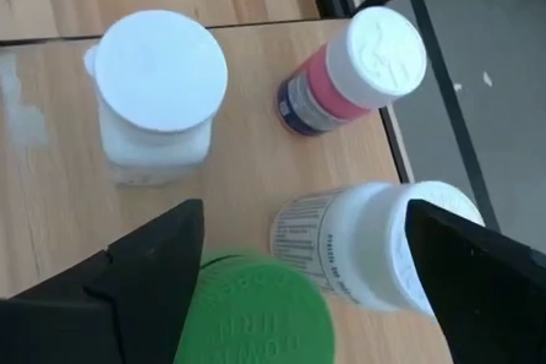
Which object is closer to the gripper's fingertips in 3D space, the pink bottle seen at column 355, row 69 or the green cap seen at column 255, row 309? green cap
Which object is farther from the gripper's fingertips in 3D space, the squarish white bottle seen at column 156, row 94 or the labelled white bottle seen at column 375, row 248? squarish white bottle
